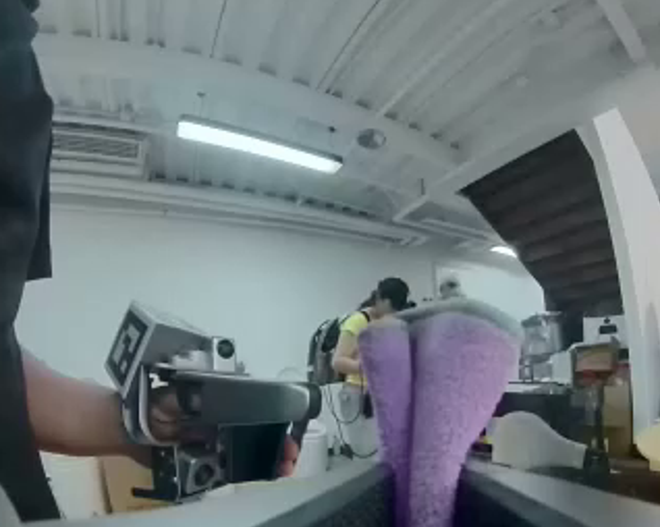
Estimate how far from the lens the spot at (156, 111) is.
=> 2.26m
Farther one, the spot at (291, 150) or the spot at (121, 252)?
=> the spot at (121, 252)
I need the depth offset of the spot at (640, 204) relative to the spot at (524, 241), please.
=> -1.23m
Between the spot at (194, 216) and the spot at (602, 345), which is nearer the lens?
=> the spot at (602, 345)
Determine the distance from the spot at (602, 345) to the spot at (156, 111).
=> 3.79m
